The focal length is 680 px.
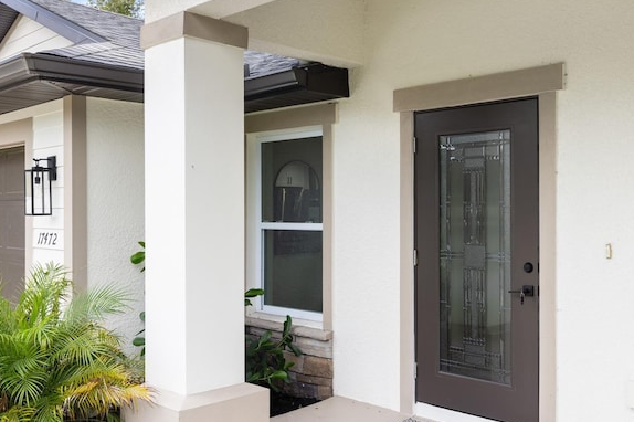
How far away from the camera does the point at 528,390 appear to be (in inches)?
179

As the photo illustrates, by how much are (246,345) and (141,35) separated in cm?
278

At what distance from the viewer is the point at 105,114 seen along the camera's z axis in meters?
5.75

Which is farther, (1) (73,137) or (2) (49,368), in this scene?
(1) (73,137)

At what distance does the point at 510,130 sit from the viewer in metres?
4.67

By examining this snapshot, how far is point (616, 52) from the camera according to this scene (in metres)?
4.15

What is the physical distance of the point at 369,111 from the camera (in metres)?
5.56

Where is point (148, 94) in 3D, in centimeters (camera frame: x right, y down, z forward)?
(-108, -75, 439)

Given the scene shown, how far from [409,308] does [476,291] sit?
598 millimetres

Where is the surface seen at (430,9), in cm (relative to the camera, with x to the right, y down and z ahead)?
(86, -153, 516)

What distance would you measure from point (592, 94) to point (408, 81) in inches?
58.2

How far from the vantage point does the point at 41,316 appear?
4.29 metres

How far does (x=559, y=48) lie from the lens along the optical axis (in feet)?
14.5

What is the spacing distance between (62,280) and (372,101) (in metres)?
2.75

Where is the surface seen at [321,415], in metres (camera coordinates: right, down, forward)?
(0.04, 1.61, 5.31)

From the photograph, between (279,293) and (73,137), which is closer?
(73,137)

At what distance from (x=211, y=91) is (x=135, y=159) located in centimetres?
199

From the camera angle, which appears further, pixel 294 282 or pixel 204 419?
pixel 294 282

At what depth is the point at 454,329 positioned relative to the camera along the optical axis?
5.04m

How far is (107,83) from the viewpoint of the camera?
5.17 meters

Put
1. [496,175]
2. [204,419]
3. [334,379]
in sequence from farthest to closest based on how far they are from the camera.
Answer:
[334,379] > [496,175] > [204,419]

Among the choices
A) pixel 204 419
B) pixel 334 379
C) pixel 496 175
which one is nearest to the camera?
pixel 204 419

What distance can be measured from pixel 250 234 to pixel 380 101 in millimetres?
2024
